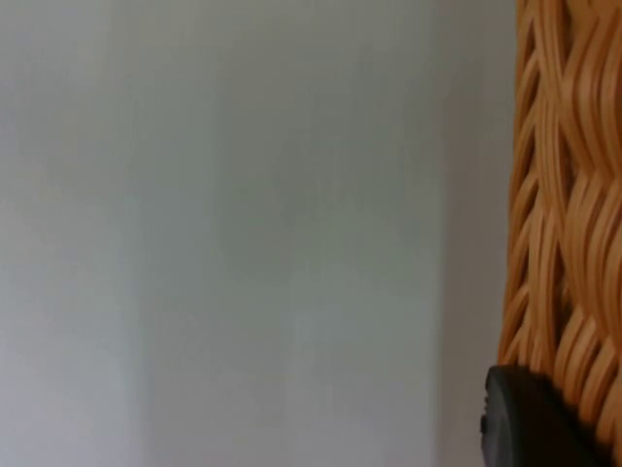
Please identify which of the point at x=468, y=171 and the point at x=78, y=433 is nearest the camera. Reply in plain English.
The point at x=78, y=433, by the look of it.

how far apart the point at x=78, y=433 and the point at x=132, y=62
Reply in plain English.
The distance is about 11.3 cm.

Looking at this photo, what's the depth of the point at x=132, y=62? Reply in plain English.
It's 17.1 cm away.

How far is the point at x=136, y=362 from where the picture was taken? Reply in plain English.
The depth is 18.8 cm.

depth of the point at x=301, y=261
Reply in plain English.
It's roughly 20.1 cm from the lens.

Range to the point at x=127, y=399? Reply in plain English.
Depth: 19.0 cm.

